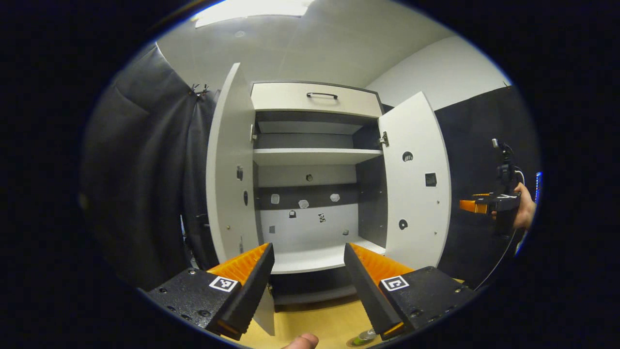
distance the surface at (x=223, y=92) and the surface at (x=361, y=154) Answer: about 20.1 inches
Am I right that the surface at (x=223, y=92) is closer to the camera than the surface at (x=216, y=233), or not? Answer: no
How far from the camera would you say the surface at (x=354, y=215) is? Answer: about 29.4 inches
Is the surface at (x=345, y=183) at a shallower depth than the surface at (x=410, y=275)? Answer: no
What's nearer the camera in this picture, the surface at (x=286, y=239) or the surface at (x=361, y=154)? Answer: the surface at (x=361, y=154)
